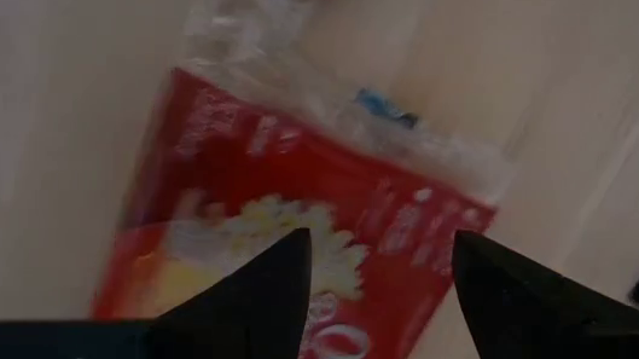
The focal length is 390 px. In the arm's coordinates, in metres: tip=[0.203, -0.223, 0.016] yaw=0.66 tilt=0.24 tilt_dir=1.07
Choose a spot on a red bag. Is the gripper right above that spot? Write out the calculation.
Red bag: at (247, 177)
Going straight down, the gripper lands at: (373, 229)
Gap right in the picture ~ -0.037 m
Gap up in the picture ~ 0.019 m
Picture right, in the arm's axes = (cos(yaw), sin(yaw)) = (cos(0.66), sin(0.66)) = (0.790, 0.613)
Picture up, in the arm's axes = (-sin(yaw), cos(yaw)) = (-0.613, 0.790)
Move = gap right * picture right + gap up * picture up = -0.037 * (0.790, 0.613) + 0.019 * (-0.613, 0.790) = (-0.041, -0.008) m
Goal = tip + move = (0.203, -0.223) + (-0.041, -0.008) = (0.162, -0.231) m
Length of the move = sqrt((-0.041)**2 + (-0.008)**2) = 0.042 m
Lined up (within 0.02 m)? 0.042 >= 0.02, so no
